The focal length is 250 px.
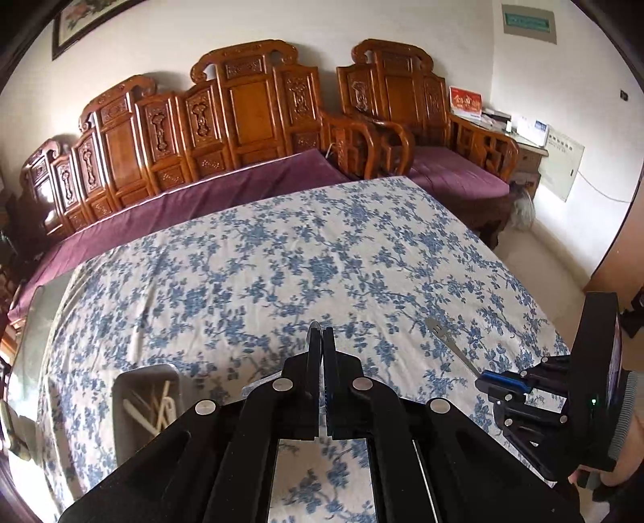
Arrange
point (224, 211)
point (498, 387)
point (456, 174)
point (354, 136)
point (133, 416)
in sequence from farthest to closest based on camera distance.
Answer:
point (456, 174), point (354, 136), point (224, 211), point (133, 416), point (498, 387)

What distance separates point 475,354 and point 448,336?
0.170 ft

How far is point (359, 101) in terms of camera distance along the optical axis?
104.2 centimetres

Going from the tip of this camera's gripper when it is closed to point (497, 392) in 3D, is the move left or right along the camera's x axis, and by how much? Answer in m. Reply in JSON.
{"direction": "right", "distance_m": 0.164}

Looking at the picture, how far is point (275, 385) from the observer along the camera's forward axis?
0.079 metres

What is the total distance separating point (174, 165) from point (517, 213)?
2040mm

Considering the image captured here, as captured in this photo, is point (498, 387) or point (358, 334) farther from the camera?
point (358, 334)

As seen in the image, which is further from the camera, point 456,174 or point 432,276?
point 456,174

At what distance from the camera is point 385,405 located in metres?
0.069

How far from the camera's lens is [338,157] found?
3.181 feet

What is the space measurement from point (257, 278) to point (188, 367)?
0.622ft

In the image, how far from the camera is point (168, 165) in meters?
0.958

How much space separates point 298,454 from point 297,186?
32.56 inches

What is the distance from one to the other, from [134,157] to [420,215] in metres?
1.294

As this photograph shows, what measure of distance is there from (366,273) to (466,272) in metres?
0.191

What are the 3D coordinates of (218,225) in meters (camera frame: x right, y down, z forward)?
(-0.240, -0.112, 0.537)

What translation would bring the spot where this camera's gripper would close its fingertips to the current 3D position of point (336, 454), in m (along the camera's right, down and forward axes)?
(0.017, 0.167, 0.094)

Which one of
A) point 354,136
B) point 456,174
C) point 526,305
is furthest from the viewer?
point 456,174

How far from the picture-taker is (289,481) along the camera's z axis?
20.1 centimetres

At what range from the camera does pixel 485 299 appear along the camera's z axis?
35.5cm

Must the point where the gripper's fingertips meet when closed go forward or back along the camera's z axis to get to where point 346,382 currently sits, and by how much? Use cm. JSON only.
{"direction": "back", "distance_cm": 4.5}

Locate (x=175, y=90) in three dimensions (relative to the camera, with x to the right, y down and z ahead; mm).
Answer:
(-713, -893, 796)

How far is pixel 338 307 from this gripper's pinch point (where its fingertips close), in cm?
23.9

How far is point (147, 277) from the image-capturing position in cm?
43.2

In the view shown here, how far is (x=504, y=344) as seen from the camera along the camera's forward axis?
294mm

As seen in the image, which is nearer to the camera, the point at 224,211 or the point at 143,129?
the point at 224,211

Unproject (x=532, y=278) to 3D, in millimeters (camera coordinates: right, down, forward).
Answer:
(1200, 24, 1032)
